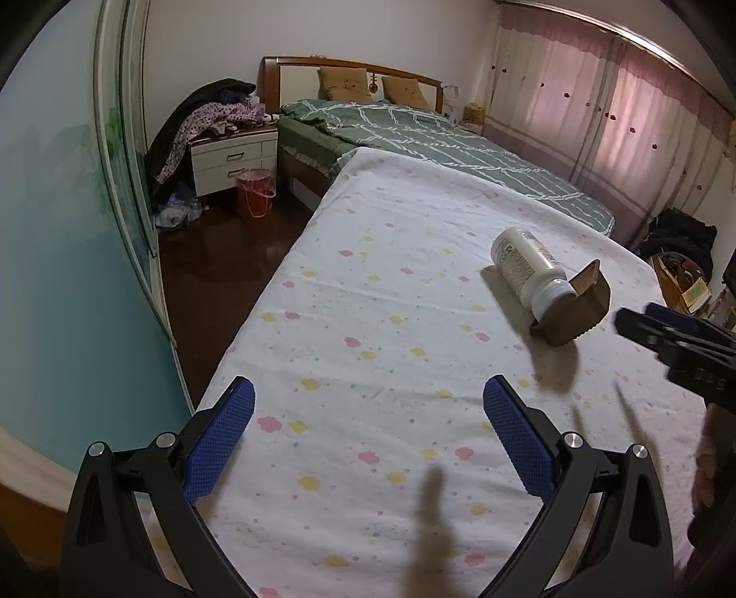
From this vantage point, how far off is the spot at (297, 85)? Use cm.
162.8 cm

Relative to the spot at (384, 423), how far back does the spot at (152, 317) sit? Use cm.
59.3 cm

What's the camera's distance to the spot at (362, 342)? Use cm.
16.9 cm

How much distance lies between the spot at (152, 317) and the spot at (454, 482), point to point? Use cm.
95.9 cm

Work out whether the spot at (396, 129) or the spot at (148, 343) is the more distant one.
the spot at (396, 129)

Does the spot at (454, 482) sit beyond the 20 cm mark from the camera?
no

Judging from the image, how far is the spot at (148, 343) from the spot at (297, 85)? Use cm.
202.9 cm

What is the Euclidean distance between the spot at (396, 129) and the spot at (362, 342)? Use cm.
185.0 cm

